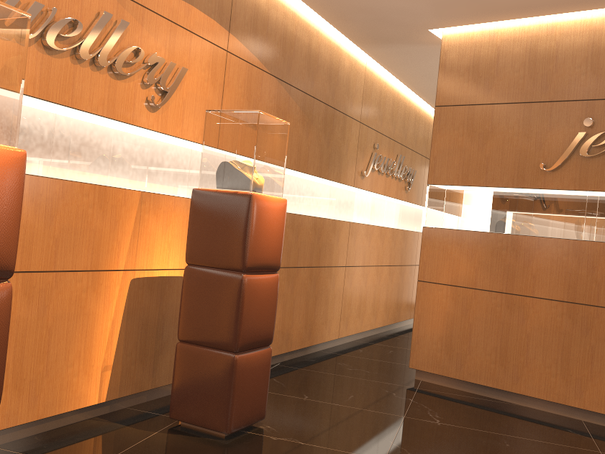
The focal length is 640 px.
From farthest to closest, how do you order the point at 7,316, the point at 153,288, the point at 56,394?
the point at 153,288 → the point at 56,394 → the point at 7,316

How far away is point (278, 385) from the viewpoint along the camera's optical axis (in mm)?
5293

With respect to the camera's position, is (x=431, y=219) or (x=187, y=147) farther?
(x=431, y=219)

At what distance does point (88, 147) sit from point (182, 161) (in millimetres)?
884

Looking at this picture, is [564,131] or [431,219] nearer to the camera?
[564,131]

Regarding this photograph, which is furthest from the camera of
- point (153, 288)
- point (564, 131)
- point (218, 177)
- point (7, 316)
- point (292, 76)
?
point (292, 76)

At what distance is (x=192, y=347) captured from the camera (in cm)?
397

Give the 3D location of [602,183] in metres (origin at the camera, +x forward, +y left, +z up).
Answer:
(5.15, -2.41, 0.35)

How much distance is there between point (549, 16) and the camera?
548 cm

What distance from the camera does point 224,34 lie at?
15.7 feet

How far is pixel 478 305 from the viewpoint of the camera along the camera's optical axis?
18.7 feet

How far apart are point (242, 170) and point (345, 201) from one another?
3383mm

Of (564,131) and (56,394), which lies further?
(564,131)

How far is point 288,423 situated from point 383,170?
4415 millimetres

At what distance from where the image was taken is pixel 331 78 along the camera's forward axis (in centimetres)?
653

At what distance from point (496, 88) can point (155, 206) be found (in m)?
3.29

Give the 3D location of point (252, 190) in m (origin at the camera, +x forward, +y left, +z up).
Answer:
(3.86, 0.31, 0.22)

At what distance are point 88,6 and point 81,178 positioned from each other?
967 millimetres

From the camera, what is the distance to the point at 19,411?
11.2ft

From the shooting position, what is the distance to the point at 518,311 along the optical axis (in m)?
5.49

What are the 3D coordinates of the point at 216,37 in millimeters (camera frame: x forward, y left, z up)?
(4700, 637, 1397)

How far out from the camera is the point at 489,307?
564 cm

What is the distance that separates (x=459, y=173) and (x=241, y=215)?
2764 mm
